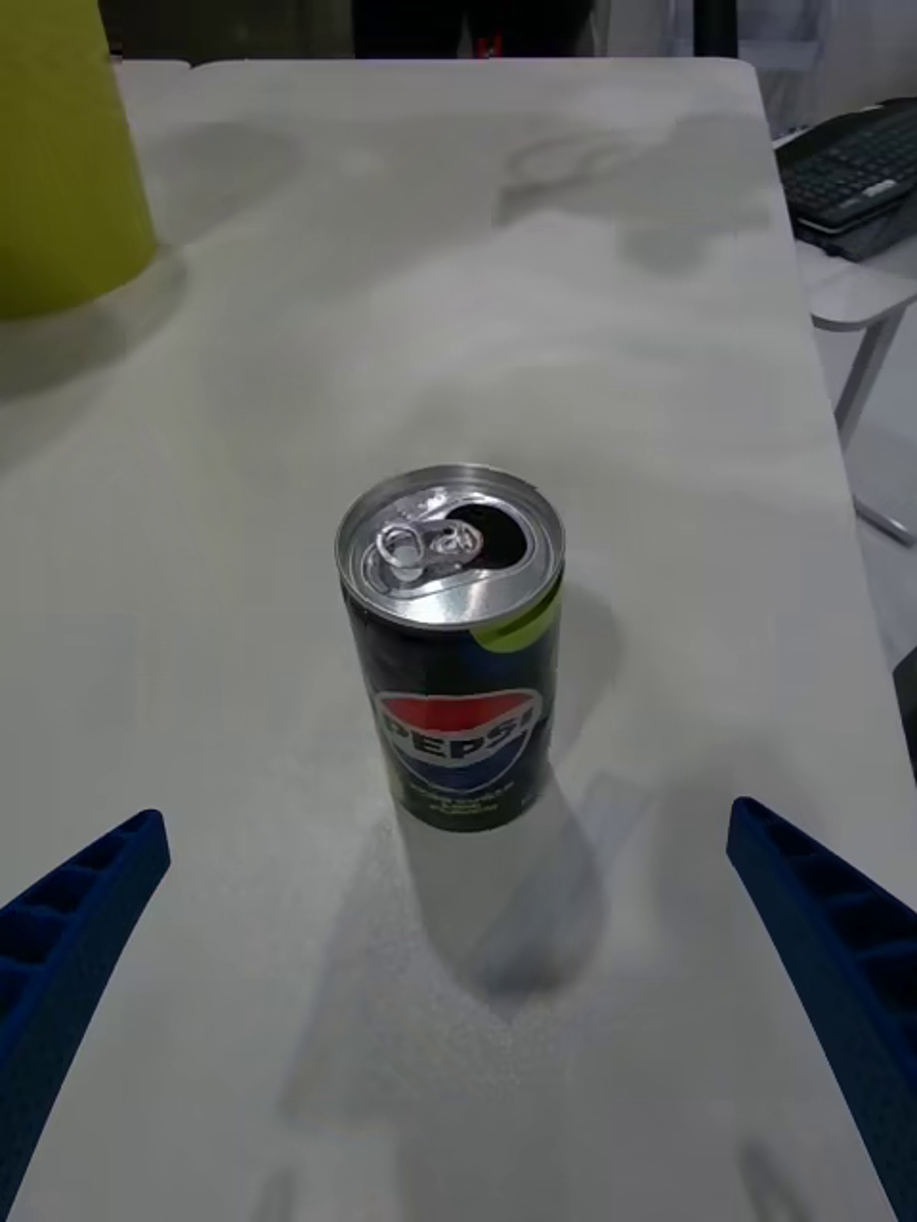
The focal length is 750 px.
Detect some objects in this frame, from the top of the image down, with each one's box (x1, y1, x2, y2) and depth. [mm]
1. yellow-green container: [0, 0, 157, 319], 446 mm
2. black keyboard: [781, 107, 917, 233], 910 mm
3. black pepsi can: [336, 464, 564, 831], 166 mm

